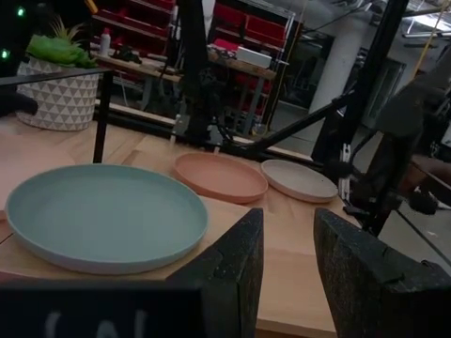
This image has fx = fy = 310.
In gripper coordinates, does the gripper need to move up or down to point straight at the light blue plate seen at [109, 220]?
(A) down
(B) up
A

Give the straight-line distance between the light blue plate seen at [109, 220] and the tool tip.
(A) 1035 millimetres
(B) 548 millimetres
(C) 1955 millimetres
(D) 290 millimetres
D

